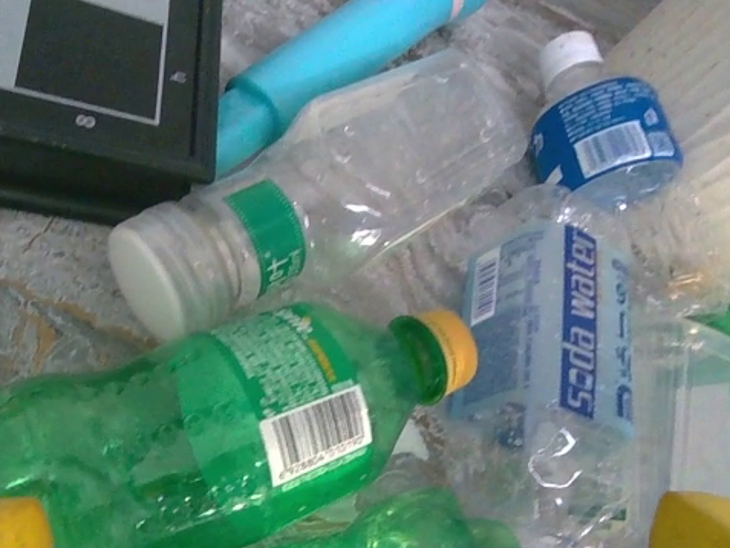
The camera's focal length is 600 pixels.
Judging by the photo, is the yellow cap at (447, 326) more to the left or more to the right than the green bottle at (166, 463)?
right

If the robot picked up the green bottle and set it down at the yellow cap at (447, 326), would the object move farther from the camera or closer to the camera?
farther

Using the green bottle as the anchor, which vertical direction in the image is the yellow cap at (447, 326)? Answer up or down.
up

